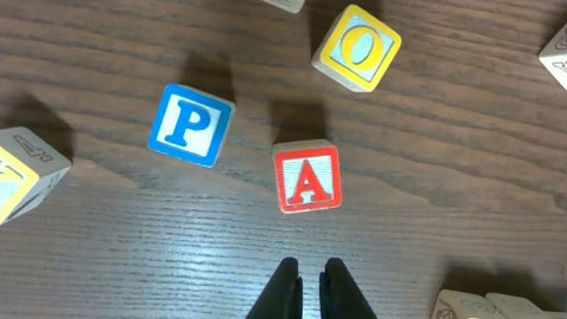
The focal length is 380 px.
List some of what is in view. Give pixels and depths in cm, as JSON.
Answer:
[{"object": "cube", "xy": [308, 177], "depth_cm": 17.8}]

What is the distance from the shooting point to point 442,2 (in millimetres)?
197

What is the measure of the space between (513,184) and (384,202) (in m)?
0.08

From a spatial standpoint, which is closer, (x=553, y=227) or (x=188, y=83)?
(x=188, y=83)

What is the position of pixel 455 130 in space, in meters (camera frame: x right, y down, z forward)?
(0.097, -0.016, 0.210)

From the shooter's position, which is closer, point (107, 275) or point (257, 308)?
point (257, 308)

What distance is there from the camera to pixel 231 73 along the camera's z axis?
0.20 metres

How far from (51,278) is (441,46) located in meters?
0.24

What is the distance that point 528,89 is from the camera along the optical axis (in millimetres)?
208

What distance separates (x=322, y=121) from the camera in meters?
0.20

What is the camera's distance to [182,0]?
19.0 centimetres

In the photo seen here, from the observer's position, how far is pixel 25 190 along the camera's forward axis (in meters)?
0.17

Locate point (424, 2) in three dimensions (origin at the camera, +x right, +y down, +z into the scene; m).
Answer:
(0.076, -0.084, 0.197)

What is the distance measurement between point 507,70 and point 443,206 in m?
0.09

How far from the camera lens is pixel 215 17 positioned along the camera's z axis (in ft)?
0.63

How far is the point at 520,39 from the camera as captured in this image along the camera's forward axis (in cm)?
20.3

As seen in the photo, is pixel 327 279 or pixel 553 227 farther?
pixel 553 227

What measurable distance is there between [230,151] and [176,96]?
0.153 ft
